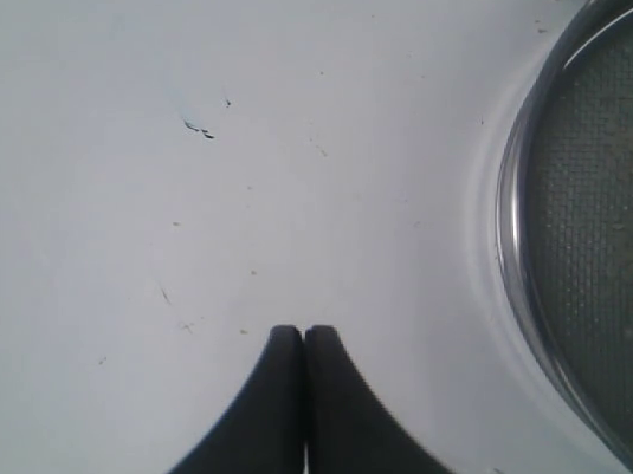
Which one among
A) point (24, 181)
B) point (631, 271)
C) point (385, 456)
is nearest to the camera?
point (385, 456)

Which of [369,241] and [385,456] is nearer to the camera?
[385,456]

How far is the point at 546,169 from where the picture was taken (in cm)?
22.5

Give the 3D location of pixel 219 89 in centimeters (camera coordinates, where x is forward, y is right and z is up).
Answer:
(24.1, -4.1, 6.2)

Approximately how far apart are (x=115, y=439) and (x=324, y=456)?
0.179 m

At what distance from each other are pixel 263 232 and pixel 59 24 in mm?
128

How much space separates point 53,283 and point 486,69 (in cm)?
19.6

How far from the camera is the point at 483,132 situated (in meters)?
0.234

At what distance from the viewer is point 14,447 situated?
0.230m

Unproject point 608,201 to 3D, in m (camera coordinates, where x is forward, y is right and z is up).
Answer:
(0.223, 0.109, 0.013)

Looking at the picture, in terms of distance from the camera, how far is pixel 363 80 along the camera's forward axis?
0.783 feet

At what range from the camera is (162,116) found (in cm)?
24.1

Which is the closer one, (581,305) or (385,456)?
(385,456)

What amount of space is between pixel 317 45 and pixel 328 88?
1.9 cm

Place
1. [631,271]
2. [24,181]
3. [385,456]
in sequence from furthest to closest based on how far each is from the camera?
[24,181]
[631,271]
[385,456]

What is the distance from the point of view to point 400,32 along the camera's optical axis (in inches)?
9.45

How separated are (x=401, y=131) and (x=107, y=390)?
0.156 meters

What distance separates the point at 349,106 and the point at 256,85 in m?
0.040

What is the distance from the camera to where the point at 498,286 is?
228mm

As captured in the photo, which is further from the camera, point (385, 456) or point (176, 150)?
point (176, 150)

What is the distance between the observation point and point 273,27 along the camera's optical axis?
0.796 ft

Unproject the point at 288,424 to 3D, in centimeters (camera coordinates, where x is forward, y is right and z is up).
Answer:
(8.2, -0.4, -2.6)

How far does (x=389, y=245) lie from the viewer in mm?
231
